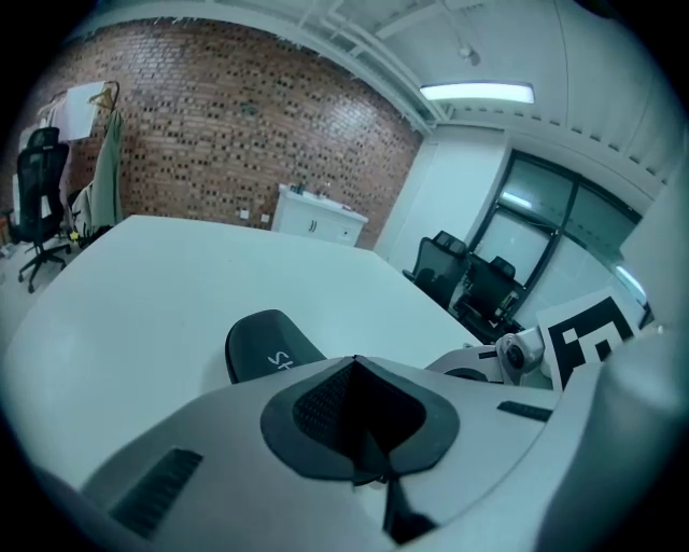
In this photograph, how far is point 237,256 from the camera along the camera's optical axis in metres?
0.277

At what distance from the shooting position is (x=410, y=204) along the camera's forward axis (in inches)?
91.55

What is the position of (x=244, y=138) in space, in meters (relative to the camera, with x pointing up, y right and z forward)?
(1.349, -1.040, 1.146)

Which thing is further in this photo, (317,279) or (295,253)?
(295,253)

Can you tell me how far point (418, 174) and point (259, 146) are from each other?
7.186 feet

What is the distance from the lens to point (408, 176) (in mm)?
2345

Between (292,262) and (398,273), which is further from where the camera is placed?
(398,273)

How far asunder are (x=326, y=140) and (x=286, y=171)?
590mm

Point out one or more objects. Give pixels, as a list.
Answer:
- case (264, 344)

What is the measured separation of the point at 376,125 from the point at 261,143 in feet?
4.738

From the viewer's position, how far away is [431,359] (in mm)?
239

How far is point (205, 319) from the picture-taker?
0.152m

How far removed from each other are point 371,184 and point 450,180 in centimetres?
109.7

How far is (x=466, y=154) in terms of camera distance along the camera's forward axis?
1.604m

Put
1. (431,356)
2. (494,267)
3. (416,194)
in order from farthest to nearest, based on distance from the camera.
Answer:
(416,194) → (494,267) → (431,356)

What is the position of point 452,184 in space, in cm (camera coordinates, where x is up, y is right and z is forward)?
(121.6, 134.6, 180.4)

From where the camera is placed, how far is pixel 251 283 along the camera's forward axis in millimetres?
238

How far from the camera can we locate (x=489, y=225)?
1730 mm
